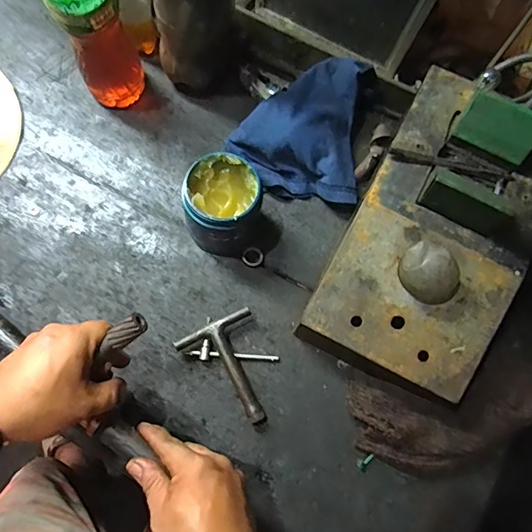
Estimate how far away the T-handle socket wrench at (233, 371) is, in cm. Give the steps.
Edge pixels: (240, 309), (257, 424)
Actual size across the line of sight: about 13.7 cm
Size in the image = sqrt((257 - 240)^2 + (424 - 309)^2) = 116 px
Focal length: about 460 px
Depth = focal length * actual size / size in the image = 460 * 13.7 / 116 = 54.3 cm
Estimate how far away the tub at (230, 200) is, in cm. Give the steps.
Edge pixels: (222, 151), (222, 256)
Actual size across the line of sight: about 12.7 cm
Size in the image = 256 - 151 = 105 px
Depth = focal length * actual size / size in the image = 460 * 12.7 / 105 = 55.6 cm
